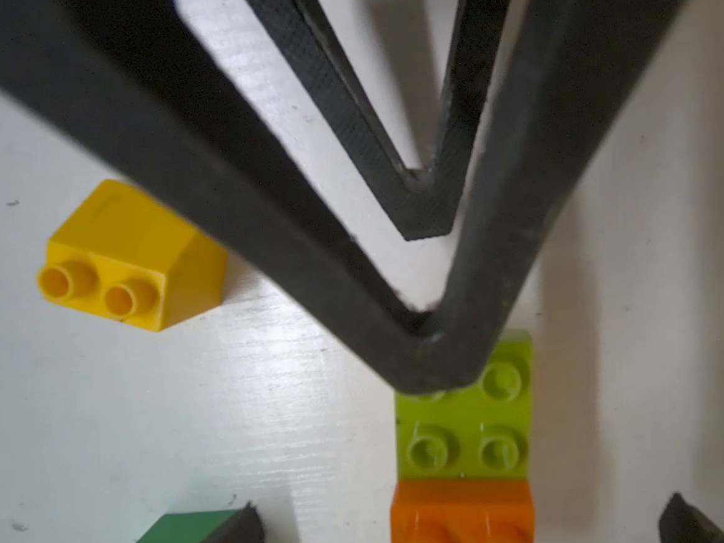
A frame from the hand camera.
Range to pixel column 262, row 385? [centimetres] 15 cm
What depth would a depth sensor at the camera report for pixel column 680, row 364? [centimetres] 12 cm
Is the separation between pixel column 72, row 381 and the camera under 30 cm? Return a boolean. True
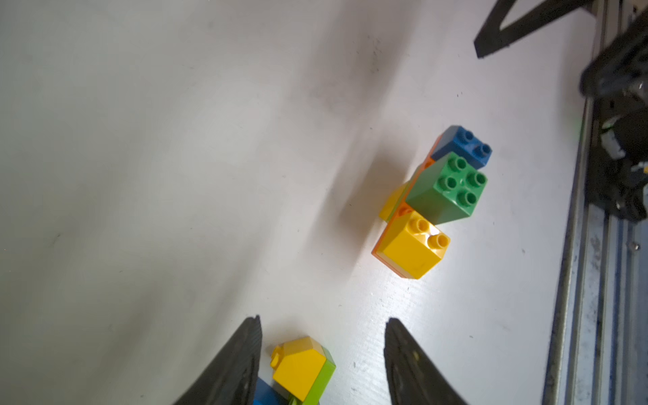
Range to pixel column 378, row 385? [centimetres] 20 cm
What depth would a depth sensor at the camera report for pixel column 546, row 200? [centimetres] 28 cm
Is the separation between pixel column 461, row 293 and the camera under 60 cm? Return a boolean. True
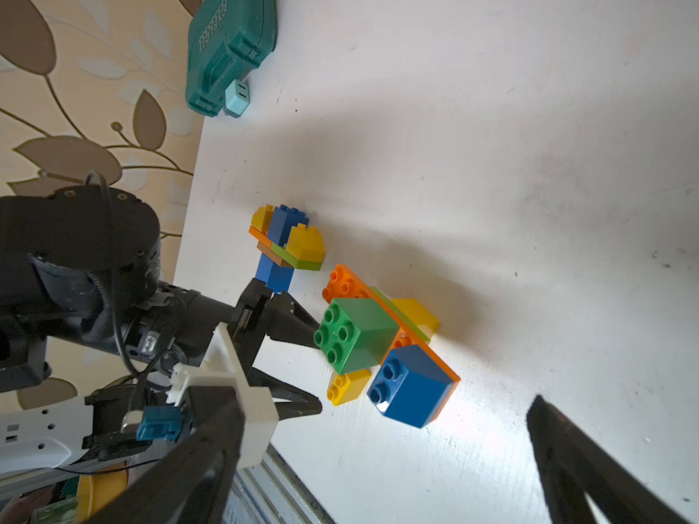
Range to pixel column 65, row 159? [centimetres] 62 cm
What depth would a depth sensor at the camera report for pixel column 544, row 323? [centimetres] 18 cm
Is the separation between pixel column 220, row 187 and the camera under 90 cm? Return a boolean. True
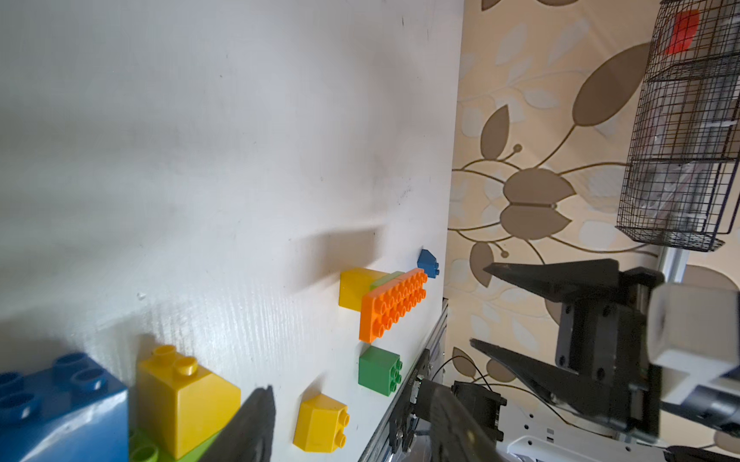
Range to pixel column 446, row 82? [centimetres] 53 cm
What depth would a depth sensor at the camera report for pixel column 90, row 110? [centimetres] 10 cm
Is the separation between pixel column 492, row 84 and the camera under 120 cm? Return a boolean. True
